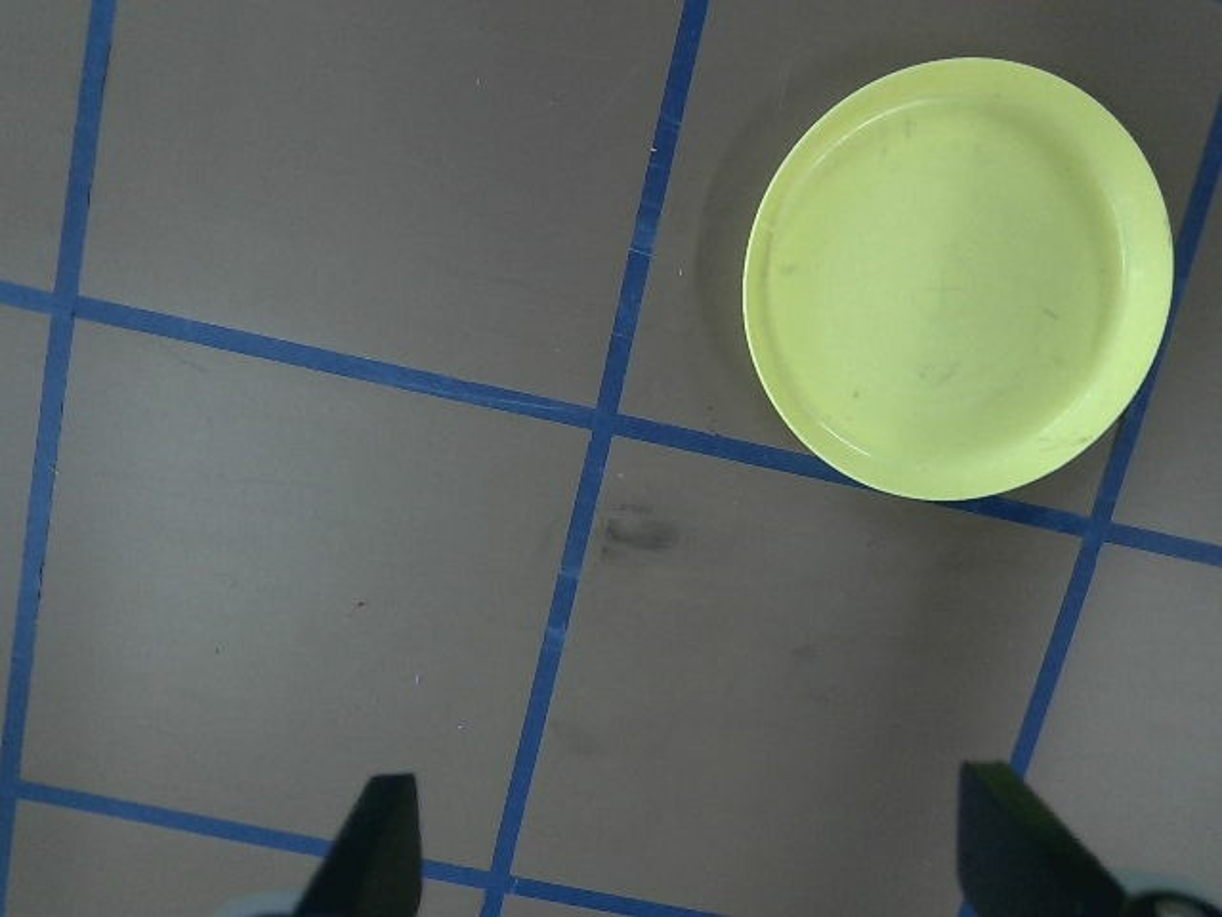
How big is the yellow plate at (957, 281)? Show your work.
True size: about 18.5 cm
Edges: (958, 60), (958, 497)
Apparent size = 497 - 60 = 437 px
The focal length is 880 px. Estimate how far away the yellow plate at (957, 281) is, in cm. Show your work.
Depth = focal length * true size / apparent size = 880 * 18.5 / 437 = 37.3 cm
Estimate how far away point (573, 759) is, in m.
0.43
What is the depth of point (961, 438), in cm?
40.2
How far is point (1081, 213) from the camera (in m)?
0.39
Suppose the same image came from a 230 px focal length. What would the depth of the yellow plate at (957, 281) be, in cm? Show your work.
Depth = focal length * true size / apparent size = 230 * 18.5 / 437 = 9.7 cm
